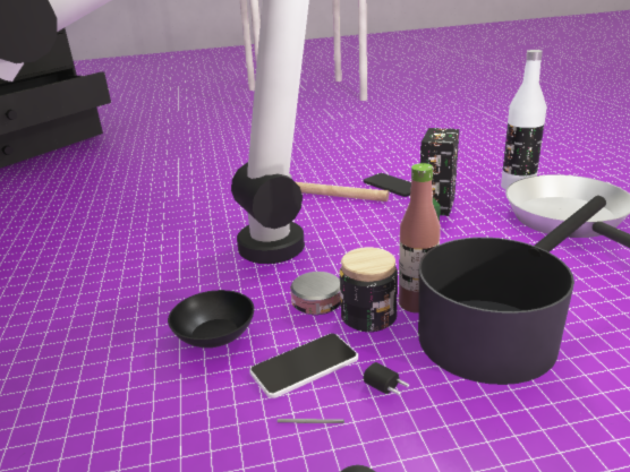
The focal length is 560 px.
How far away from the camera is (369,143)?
165.8 centimetres

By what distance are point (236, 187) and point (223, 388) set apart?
1.379 feet

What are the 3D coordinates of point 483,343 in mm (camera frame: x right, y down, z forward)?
(211, 135, 700)

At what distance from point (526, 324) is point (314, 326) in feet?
1.038

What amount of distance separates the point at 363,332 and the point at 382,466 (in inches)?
9.79

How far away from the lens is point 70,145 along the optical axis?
5.944 ft

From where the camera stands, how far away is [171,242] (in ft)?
3.752

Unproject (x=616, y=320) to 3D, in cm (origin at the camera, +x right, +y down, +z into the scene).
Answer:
(44.8, 12.6, 83.2)

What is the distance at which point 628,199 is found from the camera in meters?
1.117

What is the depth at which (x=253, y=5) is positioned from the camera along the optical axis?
6.220 ft

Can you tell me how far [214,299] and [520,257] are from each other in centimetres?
47.5

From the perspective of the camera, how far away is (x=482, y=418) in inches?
26.57

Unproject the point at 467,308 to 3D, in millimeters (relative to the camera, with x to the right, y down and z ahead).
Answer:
(187, 89, 687)

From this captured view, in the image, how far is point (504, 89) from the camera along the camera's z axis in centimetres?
214.8

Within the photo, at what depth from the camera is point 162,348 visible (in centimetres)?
83.2

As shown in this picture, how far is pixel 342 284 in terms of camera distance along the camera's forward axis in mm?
824

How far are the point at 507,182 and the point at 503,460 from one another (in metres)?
0.795
